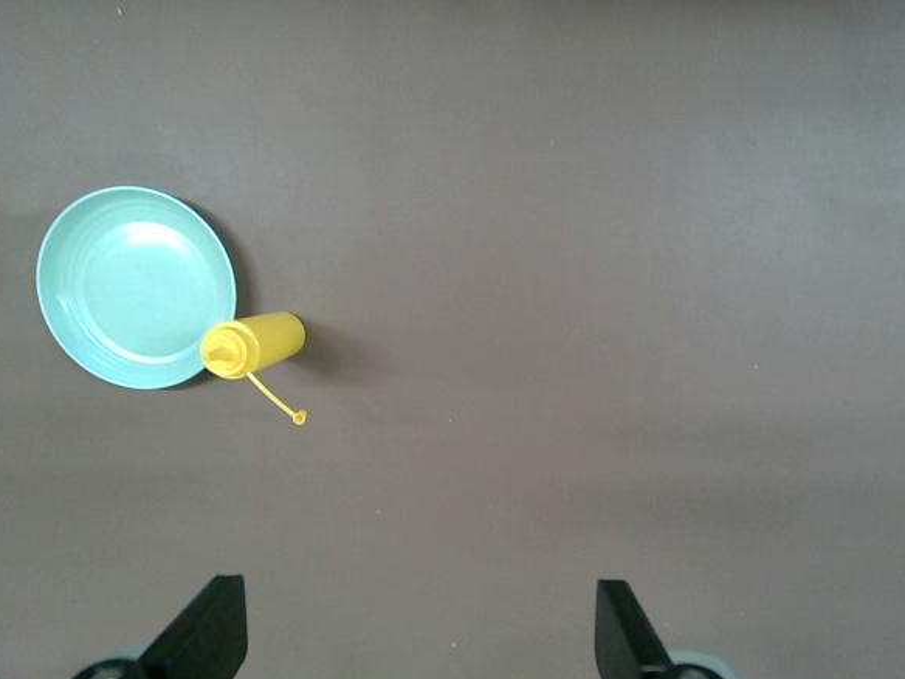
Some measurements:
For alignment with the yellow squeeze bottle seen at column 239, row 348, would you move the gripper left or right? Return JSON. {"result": "left"}
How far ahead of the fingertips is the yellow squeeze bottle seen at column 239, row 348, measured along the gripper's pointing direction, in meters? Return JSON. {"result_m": 0.315}
